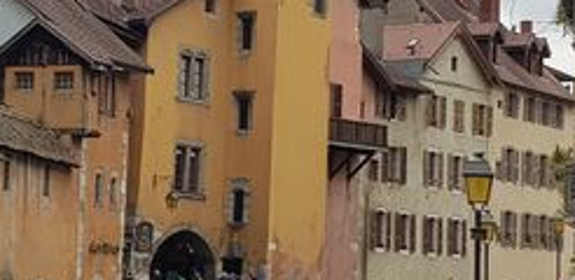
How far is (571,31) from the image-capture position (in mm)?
35747

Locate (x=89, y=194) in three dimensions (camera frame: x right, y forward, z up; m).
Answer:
(-5.66, 58.74, -1.57)

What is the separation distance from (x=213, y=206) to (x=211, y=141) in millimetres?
2198

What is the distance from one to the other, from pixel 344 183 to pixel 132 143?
1214 centimetres

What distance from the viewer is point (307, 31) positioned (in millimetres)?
70337

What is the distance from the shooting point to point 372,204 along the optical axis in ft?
257

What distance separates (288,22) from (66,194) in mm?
15531

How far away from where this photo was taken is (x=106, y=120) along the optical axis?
197ft

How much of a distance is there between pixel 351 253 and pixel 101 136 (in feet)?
60.7

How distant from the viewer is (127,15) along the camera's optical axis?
66.5m

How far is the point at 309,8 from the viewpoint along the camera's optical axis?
70265mm

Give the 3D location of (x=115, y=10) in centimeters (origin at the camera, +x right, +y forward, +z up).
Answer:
(-556, 6628, 420)

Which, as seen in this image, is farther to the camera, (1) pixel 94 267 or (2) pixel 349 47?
(2) pixel 349 47

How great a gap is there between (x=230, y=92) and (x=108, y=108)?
10.1m

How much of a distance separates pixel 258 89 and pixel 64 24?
11.3 m

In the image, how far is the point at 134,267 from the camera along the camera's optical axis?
64.4m

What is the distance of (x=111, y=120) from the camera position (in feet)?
198

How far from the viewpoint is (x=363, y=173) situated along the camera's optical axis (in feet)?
254

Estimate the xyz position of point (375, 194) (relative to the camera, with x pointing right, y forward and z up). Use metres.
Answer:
(3.34, 78.66, -2.09)
